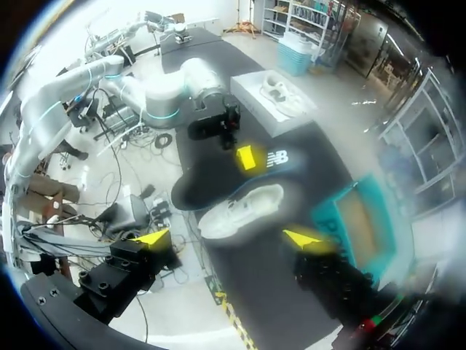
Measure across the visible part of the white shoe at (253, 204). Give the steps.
Actual size ≈ 28.0 cm
Endpoints: (201, 233), (282, 188)
Apparent size = √((282 - 201)² + (233 - 188)²) = 93 px
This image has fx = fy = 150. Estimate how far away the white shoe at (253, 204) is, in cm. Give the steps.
Distance from the camera = focal length × actual size / apparent size = 150 × 28.0 / 93 = 45.2 cm
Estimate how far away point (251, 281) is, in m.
0.432
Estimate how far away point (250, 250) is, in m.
0.474
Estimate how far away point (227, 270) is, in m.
0.449
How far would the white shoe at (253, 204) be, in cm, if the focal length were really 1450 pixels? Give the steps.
Distance from the camera = focal length × actual size / apparent size = 1450 × 28.0 / 93 = 436.6 cm
